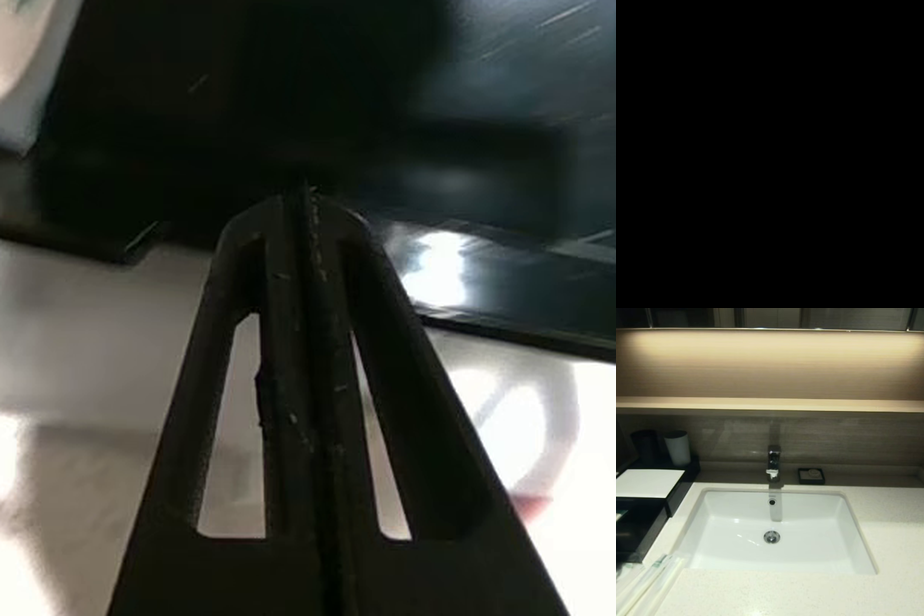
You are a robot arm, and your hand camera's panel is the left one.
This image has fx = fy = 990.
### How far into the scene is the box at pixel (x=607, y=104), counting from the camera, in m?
0.197 meters.

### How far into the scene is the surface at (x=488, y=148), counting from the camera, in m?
0.202 meters.

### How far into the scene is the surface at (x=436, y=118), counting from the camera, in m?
0.201 meters.

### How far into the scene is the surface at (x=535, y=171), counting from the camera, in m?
0.203 meters.

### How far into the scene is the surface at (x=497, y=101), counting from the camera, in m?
0.199 meters.

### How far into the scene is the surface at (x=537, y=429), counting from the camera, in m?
0.224 meters.

